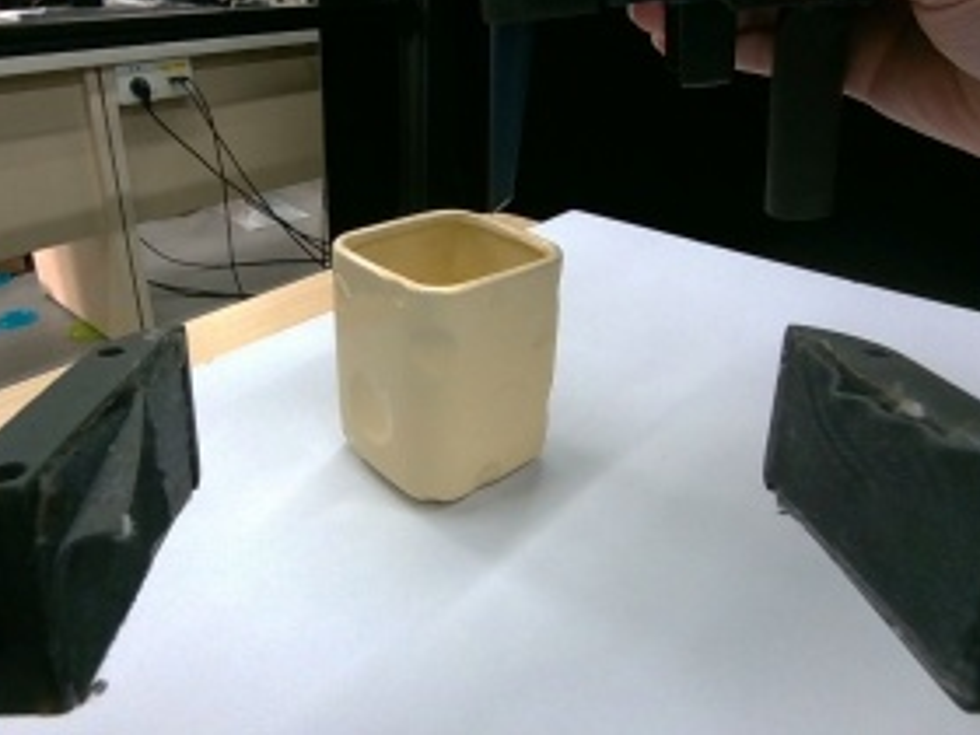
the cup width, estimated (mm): 97
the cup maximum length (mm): 139
